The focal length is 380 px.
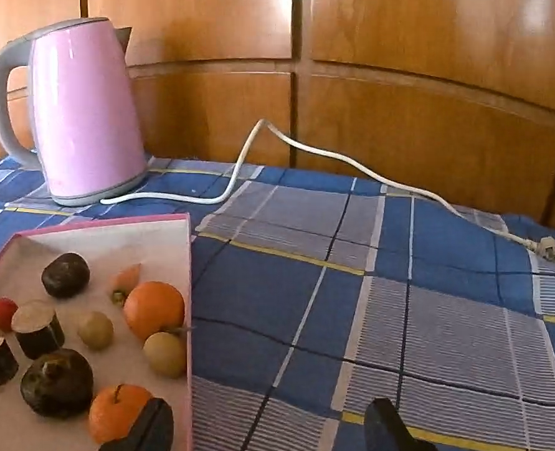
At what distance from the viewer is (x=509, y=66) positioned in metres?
0.40

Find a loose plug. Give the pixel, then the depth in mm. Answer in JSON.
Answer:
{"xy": [550, 245], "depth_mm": 351}

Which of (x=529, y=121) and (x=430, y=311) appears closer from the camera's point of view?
(x=430, y=311)

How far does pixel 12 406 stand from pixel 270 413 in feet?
0.54

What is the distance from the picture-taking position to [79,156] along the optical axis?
1.384 ft

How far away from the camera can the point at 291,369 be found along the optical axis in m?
0.23

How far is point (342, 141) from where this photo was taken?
0.52 metres

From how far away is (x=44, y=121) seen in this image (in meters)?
0.40

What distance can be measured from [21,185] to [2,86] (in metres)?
0.23

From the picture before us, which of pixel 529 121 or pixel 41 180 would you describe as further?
pixel 41 180

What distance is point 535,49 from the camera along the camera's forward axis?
1.225 ft

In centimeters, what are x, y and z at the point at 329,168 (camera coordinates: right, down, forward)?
(7.2, -8.0, 52.5)

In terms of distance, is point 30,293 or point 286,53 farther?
point 286,53

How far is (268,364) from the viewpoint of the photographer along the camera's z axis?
230mm

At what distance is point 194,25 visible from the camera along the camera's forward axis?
50.4 centimetres

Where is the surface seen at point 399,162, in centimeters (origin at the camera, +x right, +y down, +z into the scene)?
(16.5, -9.0, 50.3)

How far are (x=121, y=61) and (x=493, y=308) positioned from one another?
1.613 ft

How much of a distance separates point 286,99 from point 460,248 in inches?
12.02
